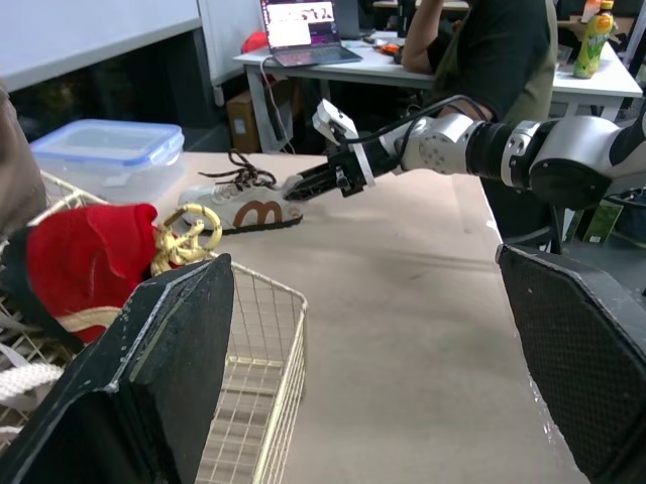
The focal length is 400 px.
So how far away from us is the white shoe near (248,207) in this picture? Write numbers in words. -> four hundred eighty-seven millimetres
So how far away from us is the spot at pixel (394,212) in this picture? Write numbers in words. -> five hundred thirty-five millimetres
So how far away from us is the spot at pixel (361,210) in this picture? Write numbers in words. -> five hundred forty-two millimetres
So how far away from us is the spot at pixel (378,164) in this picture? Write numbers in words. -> four hundred fifty-six millimetres
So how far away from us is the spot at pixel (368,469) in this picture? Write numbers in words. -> two hundred sixty-seven millimetres
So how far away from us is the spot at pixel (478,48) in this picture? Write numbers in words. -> eight hundred four millimetres
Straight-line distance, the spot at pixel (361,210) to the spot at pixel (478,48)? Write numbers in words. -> five hundred nine millimetres
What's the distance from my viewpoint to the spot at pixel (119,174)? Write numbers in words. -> five hundred twenty-one millimetres
